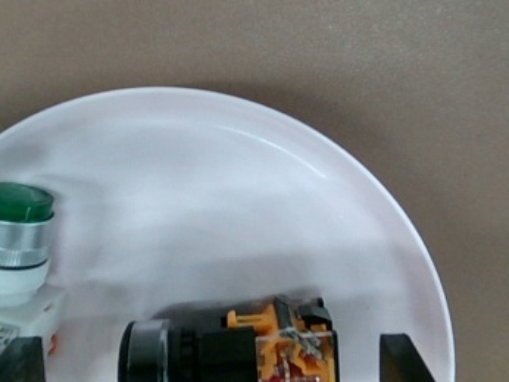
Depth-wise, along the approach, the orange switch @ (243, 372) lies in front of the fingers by 0.01 metres.
